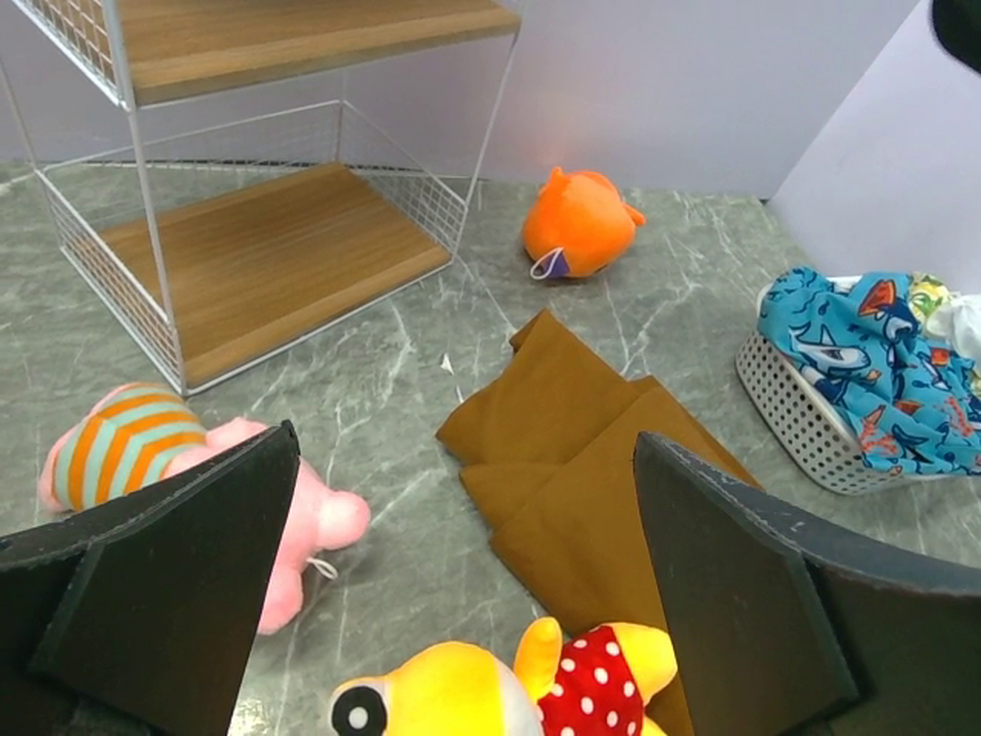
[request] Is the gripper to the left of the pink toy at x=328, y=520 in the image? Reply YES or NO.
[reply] NO
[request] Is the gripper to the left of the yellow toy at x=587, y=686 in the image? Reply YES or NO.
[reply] YES
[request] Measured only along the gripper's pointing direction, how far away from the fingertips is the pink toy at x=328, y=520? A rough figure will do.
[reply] around 3 in
